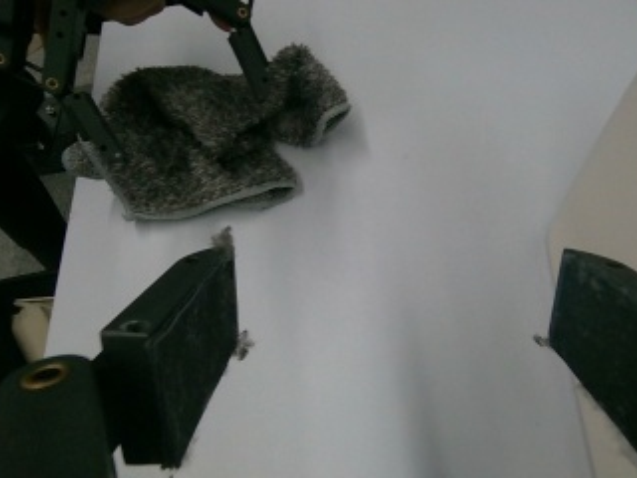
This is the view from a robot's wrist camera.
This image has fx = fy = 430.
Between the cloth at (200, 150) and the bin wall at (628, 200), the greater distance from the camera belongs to the cloth.
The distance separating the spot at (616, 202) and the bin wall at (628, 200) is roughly 1.1 cm.
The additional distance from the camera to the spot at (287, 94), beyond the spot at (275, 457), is 6.9 cm.
